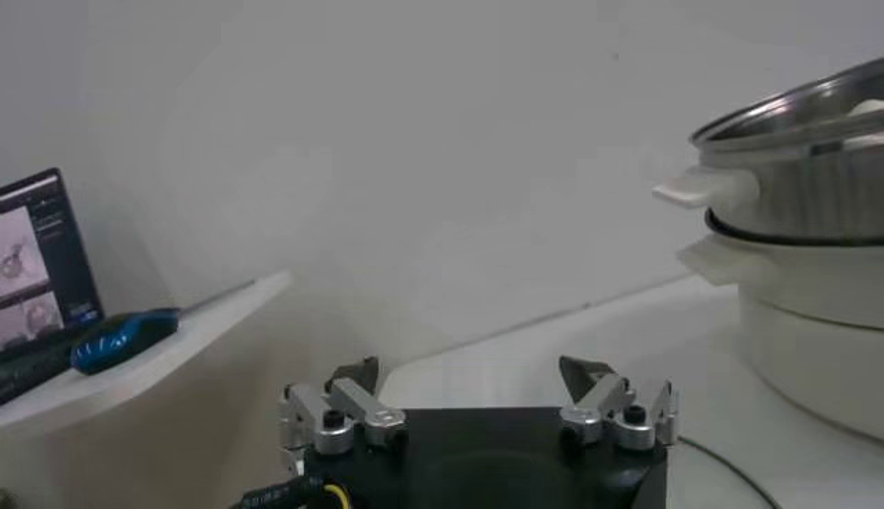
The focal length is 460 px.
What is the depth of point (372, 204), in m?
0.674
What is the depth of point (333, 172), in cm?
66.8
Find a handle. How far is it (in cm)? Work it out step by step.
Location: (713, 188)
Endpoints: (658, 185), (759, 189)
Span in the image = sqrt((759 - 658)^2 + (189 - 185)^2) = 101 px
Actual span: about 7.2 cm
Depth = focal length * actual span / span in the image = 460 * 7.2 / 101 = 32.8 cm
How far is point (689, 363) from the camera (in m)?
0.451
